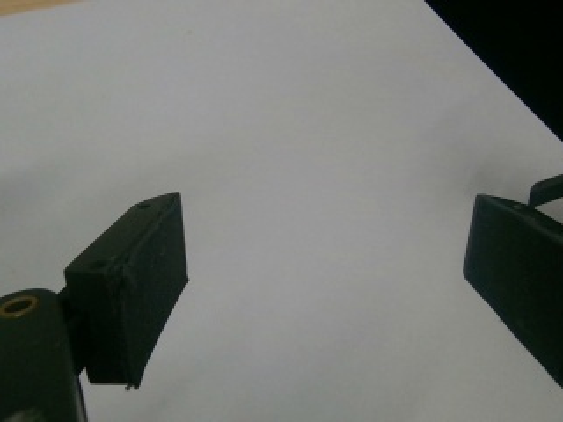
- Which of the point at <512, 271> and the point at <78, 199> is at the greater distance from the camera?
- the point at <78, 199>
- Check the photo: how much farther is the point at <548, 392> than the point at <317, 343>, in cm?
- 5.9 cm
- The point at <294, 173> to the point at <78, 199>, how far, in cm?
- 14.8 cm
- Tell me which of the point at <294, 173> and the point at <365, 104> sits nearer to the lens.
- the point at <294, 173>
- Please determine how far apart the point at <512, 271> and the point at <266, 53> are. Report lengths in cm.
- 30.4 cm
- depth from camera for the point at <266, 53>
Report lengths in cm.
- 34.0 cm
